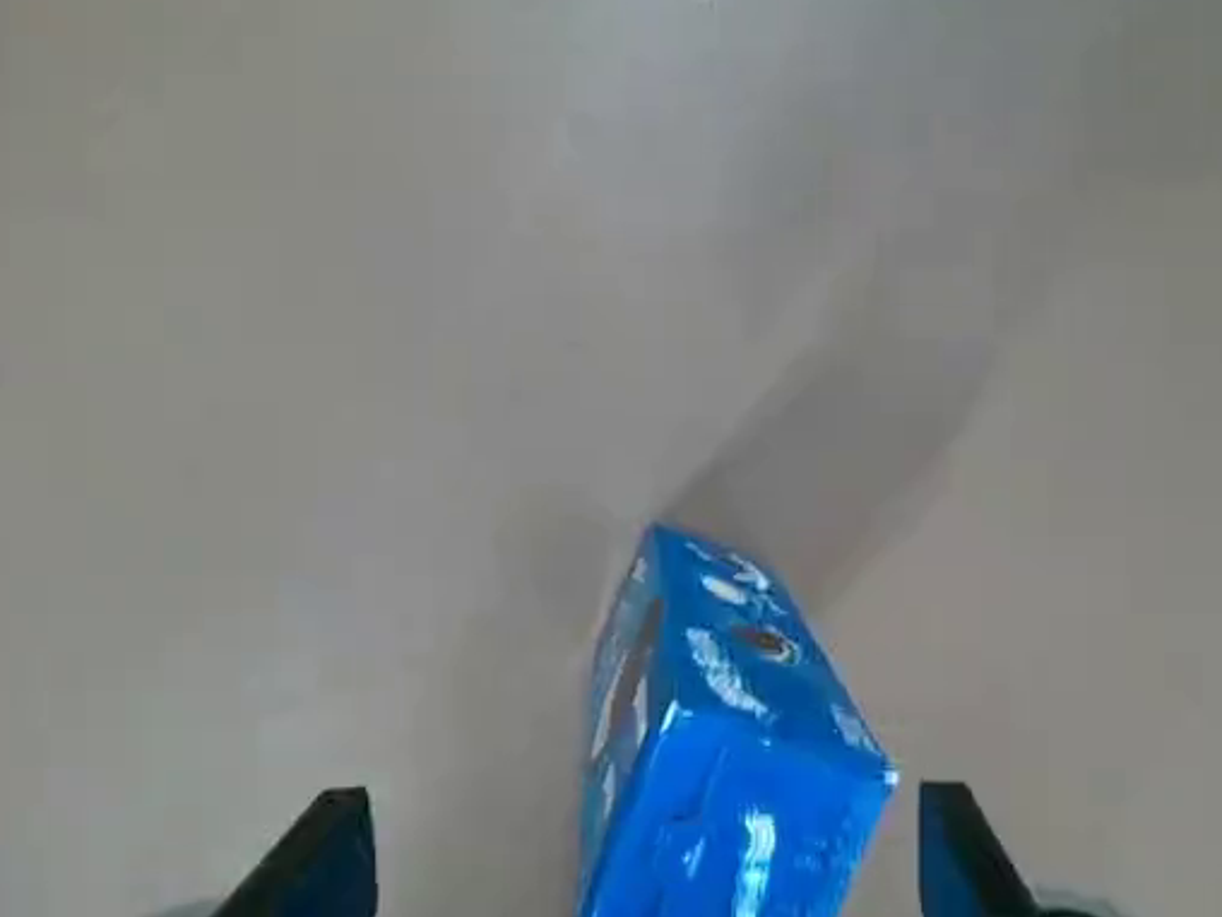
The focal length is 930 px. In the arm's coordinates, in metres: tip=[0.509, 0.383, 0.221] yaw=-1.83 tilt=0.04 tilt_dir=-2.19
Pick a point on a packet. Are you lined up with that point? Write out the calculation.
Packet: at (718, 809)
Going straight down, the gripper lands at: (660, 671)
Offset right in the image ≈ 0.012 m
Offset up in the image ≈ -0.023 m
Image right, in the arm's axes = (cos(yaw), sin(yaw)) = (cos(-1.83), sin(-1.83)) = (-0.256, -0.967)
Image up, in the arm's axes = (-sin(yaw), cos(yaw)) = (0.967, -0.256)
Move = offset right × image right + offset up × image up = 0.012 × (-0.256, -0.967) + (-0.023) × (0.967, -0.256) = (-0.025, -0.006) m
Target = tip + move = (0.509, 0.383) + (-0.025, -0.006) = (0.484, 0.377) m
Distance to move = √((-0.025)² + (-0.006)²) = 0.026 m
Lined up (within 0.02 m)? 0.026 ≥ 0.02, so no
